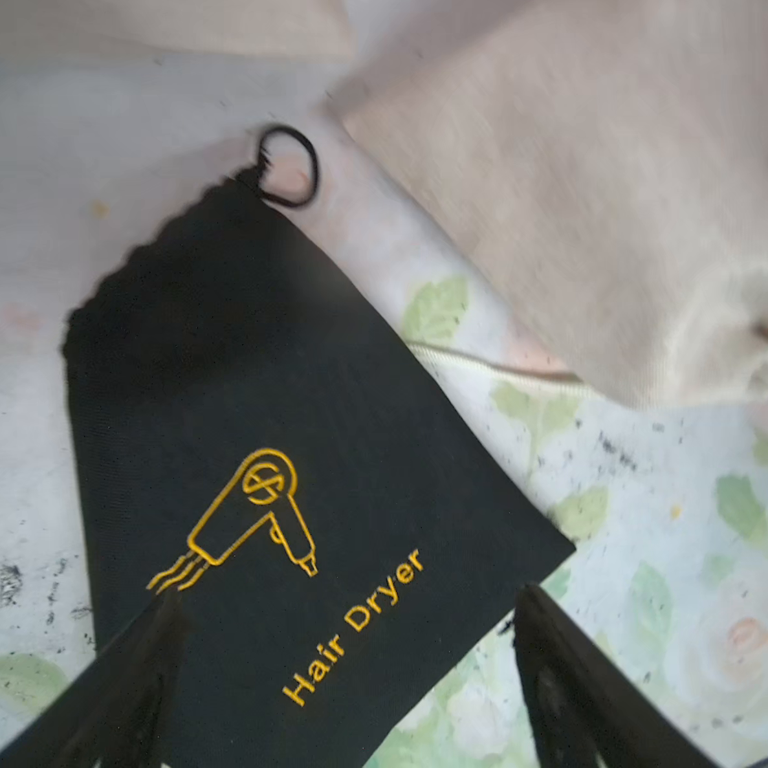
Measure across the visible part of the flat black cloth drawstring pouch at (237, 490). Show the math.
Actual span ~ 25.6 cm
Opposite edges: (86, 300), (411, 708)
Span in the image = sqrt((411 - 86)**2 + (708 - 300)**2) = 522 px
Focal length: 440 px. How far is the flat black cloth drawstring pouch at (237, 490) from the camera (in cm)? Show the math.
Depth = focal length * actual span / span in the image = 440 * 25.6 / 522 = 21.6 cm
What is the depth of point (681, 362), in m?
0.173
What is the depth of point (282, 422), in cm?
20.9
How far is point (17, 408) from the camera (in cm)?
19.9
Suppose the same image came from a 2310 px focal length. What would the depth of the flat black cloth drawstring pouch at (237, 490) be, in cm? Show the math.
Depth = focal length * actual span / span in the image = 2310 * 25.6 / 522 = 113.3 cm
